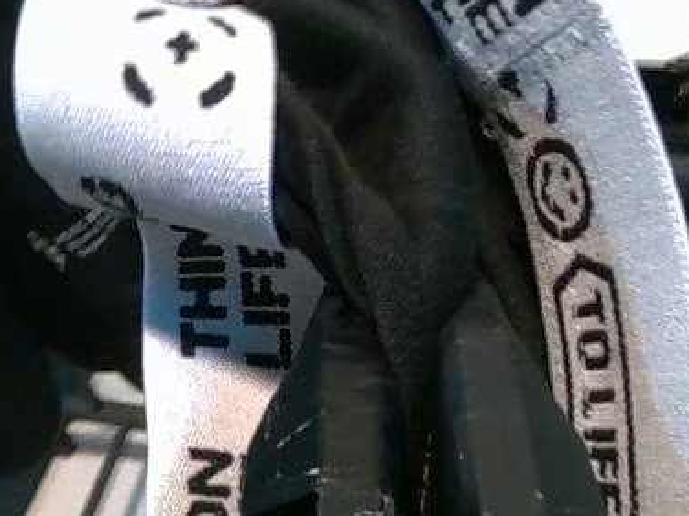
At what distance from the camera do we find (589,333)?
9.6cm

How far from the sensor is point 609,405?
0.09 metres

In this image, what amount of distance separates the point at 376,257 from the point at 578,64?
1.44 inches

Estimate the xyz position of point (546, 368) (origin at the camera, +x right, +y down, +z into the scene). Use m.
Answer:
(0.026, 0.014, 0.098)

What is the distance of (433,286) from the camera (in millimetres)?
76

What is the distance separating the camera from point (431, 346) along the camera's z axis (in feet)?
0.25

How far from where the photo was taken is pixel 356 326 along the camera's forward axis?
0.08 meters

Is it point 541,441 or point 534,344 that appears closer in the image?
point 541,441

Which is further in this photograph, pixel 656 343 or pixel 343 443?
pixel 656 343

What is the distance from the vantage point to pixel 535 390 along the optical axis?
0.233 feet

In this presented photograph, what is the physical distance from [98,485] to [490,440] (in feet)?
3.04

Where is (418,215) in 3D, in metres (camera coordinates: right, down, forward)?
(0.008, -0.005, 0.079)

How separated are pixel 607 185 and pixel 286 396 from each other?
50 mm

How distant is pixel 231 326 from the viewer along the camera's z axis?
0.393ft

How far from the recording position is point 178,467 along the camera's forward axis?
0.361ft

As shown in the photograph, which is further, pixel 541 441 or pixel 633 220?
pixel 633 220

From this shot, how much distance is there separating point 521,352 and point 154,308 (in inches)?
2.84

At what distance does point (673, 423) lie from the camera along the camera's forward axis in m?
0.09

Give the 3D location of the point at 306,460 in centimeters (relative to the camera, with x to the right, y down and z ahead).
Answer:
(-0.3, 1.8, 6.7)

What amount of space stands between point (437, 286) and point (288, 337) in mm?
40

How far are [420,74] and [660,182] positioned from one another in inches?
1.23
